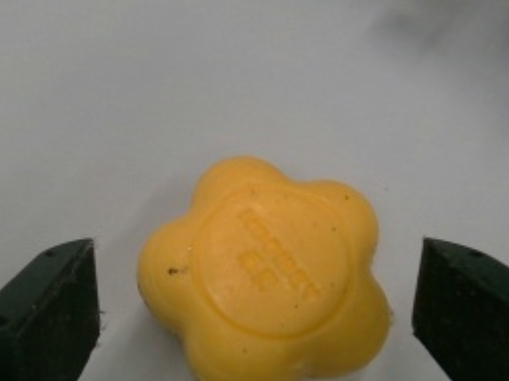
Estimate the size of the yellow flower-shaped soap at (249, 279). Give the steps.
Real size: about 5.9 cm
Edge pixels: (155, 315), (376, 232)
Size in pixels = sqrt((376 - 155)^2 + (315 - 232)^2) = 236 px
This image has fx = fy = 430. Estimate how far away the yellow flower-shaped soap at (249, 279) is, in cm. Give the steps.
Distance from the camera = focal length * real size / size in pixels = 430 * 5.9 / 236 = 10.8 cm
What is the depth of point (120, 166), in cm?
15.1
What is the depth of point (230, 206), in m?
0.107
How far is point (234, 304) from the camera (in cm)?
9.8
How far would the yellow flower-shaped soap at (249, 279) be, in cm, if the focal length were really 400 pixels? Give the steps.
Distance from the camera = focal length * real size / size in pixels = 400 * 5.9 / 236 = 10.0 cm
